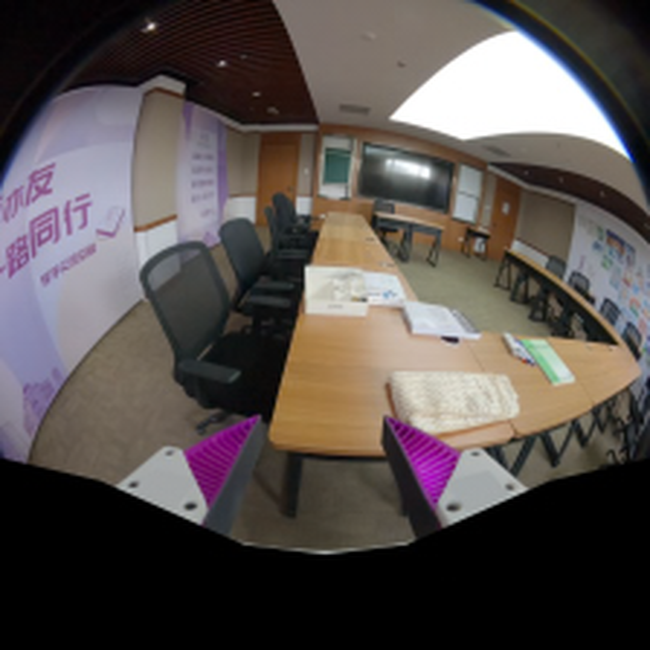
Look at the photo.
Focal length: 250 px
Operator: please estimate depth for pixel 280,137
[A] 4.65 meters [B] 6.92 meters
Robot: [A] 4.65 meters
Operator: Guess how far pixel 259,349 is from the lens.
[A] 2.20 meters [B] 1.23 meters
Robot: [B] 1.23 meters
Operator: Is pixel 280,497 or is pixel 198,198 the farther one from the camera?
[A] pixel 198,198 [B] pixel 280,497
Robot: [A] pixel 198,198
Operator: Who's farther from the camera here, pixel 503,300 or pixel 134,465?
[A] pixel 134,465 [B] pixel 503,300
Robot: [B] pixel 503,300
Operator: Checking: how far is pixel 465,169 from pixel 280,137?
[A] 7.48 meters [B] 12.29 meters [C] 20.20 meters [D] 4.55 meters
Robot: [D] 4.55 meters
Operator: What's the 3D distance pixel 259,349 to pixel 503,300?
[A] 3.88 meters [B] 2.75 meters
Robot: [A] 3.88 meters
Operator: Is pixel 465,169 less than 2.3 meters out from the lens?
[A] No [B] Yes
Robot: [A] No
